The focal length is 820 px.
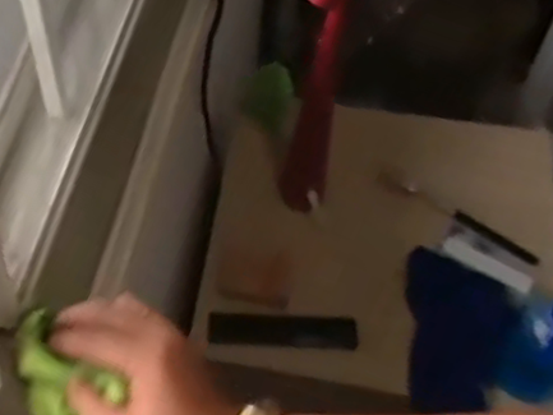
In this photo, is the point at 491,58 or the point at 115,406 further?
the point at 491,58

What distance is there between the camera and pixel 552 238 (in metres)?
1.04

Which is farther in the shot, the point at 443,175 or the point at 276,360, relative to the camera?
the point at 443,175

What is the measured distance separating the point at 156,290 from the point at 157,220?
0.255ft

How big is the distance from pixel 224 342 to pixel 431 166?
0.35 m

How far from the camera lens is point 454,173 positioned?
1.07 metres

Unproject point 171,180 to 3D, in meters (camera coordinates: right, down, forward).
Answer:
(-0.115, -0.029, 0.891)

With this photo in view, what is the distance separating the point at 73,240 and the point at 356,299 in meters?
0.38

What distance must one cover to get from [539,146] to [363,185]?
245 millimetres

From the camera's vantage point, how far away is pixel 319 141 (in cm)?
103.3

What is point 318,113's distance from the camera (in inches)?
40.70

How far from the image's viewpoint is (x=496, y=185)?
1.07 m

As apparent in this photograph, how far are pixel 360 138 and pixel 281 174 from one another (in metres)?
0.12

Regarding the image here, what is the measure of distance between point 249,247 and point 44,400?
50.0 centimetres

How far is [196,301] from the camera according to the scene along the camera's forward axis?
3.013 ft

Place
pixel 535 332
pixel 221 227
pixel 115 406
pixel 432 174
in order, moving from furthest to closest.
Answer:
pixel 432 174 → pixel 221 227 → pixel 535 332 → pixel 115 406

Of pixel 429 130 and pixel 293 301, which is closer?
pixel 293 301

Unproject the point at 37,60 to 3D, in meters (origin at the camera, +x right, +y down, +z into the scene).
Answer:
(-0.165, -0.102, 0.549)

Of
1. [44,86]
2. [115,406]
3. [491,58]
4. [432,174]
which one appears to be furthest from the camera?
[491,58]

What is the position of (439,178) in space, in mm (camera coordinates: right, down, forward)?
(194, -37, 1059)

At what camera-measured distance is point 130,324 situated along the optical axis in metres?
0.47

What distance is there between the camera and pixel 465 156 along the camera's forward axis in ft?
3.56

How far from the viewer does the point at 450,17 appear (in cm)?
168.6
